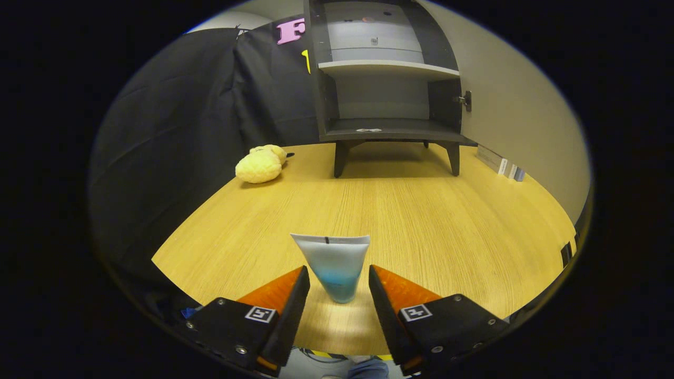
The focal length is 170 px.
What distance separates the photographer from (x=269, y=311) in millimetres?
65

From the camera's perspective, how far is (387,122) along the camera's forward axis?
0.43m

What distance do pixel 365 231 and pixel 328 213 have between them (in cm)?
8.2

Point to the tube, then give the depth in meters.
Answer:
(335, 266), 0.111 meters

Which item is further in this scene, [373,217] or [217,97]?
[217,97]

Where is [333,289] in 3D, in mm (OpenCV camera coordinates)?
(-7, 94, 131)

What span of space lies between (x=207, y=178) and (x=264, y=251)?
0.77 meters

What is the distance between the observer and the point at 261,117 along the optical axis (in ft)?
2.58

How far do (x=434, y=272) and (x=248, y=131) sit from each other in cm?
104.2

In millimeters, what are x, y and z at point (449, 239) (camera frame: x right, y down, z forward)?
(165, 75, 219)

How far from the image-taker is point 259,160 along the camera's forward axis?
1.311 feet

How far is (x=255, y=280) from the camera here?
190 millimetres

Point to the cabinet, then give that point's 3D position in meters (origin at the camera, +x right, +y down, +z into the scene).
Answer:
[387, 79], at (0.150, -0.441, 0.424)

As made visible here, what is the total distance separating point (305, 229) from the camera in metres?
0.28

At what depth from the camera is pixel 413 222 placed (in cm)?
26.3

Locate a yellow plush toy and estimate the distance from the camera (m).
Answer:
(261, 164), 0.400 m

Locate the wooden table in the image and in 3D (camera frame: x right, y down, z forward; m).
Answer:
(421, 210), at (0.143, 0.030, 0.284)

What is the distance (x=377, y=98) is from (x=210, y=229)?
63.8 centimetres

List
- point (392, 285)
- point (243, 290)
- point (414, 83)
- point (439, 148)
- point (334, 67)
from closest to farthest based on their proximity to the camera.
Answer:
point (392, 285), point (243, 290), point (334, 67), point (414, 83), point (439, 148)

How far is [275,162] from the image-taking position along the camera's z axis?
418 millimetres
